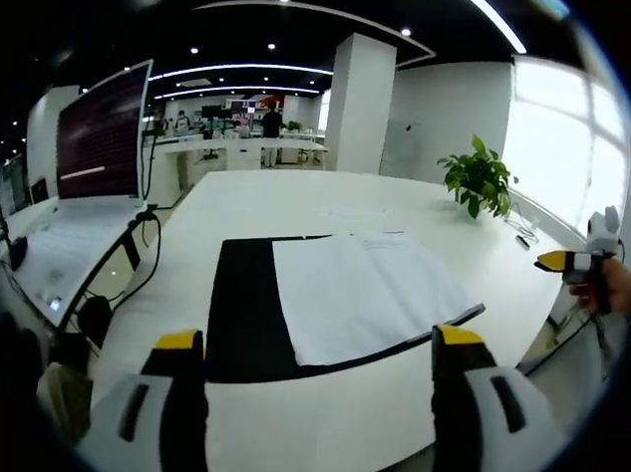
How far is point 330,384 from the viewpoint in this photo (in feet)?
0.656

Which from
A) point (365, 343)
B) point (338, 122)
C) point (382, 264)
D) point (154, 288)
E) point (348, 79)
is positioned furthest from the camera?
point (338, 122)

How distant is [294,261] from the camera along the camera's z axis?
0.402 meters

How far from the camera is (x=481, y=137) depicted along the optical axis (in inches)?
70.72

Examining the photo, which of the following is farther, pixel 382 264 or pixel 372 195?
pixel 372 195

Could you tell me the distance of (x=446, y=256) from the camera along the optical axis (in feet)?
1.548

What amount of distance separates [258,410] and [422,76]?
13.937ft

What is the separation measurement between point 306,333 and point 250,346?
77 millimetres

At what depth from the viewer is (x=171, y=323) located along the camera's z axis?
0.776 ft

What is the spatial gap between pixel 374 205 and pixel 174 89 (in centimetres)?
693.9

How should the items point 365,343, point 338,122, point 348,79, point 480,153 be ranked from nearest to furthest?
1. point 365,343
2. point 480,153
3. point 348,79
4. point 338,122

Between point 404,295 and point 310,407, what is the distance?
23.8cm

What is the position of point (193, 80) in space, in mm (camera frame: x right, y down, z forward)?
(-3408, -4351, 3883)

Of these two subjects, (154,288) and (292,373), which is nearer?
(292,373)

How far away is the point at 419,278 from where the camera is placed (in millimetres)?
368

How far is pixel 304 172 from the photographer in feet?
3.526

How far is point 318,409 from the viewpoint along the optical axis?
0.560ft

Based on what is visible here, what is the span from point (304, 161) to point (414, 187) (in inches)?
162.19

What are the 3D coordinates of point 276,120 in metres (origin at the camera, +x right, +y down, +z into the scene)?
(-0.835, -2.462, 3.958)

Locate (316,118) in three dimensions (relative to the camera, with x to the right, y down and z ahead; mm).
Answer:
(26, -3848, 6075)

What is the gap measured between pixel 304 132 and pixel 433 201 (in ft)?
16.548

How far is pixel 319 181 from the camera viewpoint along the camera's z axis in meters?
0.942

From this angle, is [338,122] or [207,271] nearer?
[207,271]
